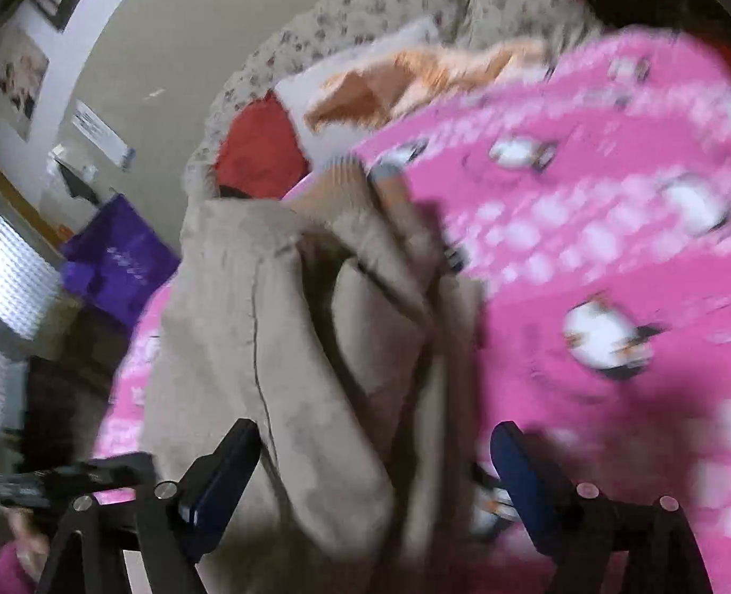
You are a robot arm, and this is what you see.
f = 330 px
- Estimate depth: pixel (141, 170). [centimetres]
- 132.0 centimetres.
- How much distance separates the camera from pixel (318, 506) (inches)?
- 3.7 inches.
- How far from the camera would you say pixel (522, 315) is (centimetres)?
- 14.9 centimetres.
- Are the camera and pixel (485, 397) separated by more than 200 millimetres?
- No.
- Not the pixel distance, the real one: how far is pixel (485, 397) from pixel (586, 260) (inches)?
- 3.4 inches.
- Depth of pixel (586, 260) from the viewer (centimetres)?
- 13.7 centimetres.
